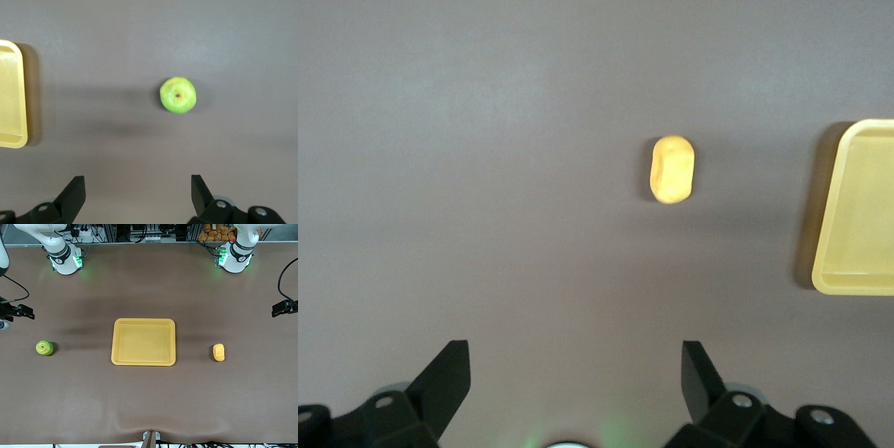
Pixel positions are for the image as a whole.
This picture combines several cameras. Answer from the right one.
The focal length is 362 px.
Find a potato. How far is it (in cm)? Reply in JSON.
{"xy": [673, 169], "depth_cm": 47.1}
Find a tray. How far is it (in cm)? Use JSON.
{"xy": [861, 210], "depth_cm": 52.9}
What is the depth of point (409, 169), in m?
0.531
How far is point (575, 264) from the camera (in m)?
0.565
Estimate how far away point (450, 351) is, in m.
0.138
